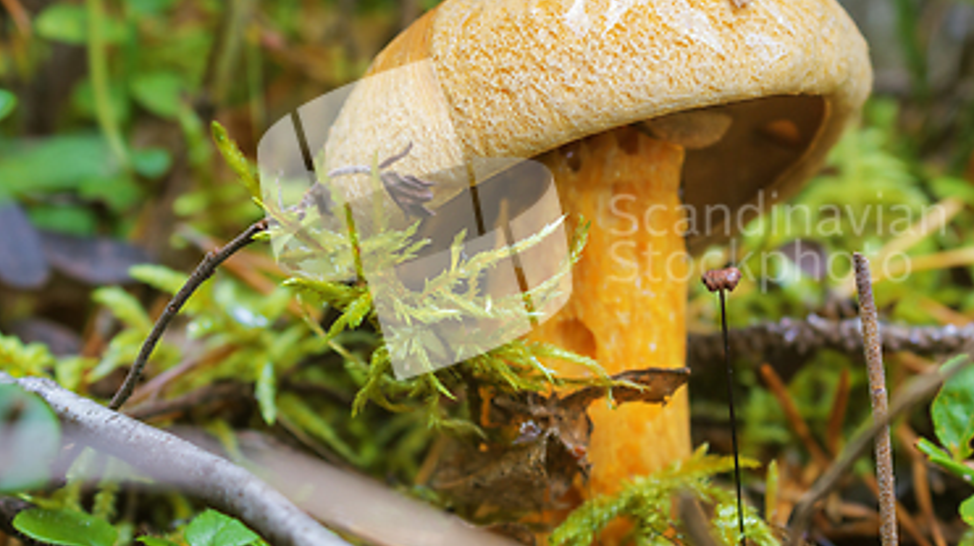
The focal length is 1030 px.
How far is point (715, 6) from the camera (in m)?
0.146
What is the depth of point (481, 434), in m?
0.165
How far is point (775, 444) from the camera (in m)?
0.213
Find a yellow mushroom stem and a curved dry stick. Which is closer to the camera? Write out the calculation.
Yellow mushroom stem: at (626, 292), depth ≈ 17.3 cm
Curved dry stick: at (227, 497), depth ≈ 12.4 cm
Compare the depths: 12.4 < 17.3
Closer to the camera: curved dry stick
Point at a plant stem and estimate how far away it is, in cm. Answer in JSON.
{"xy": [880, 442], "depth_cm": 13.9}
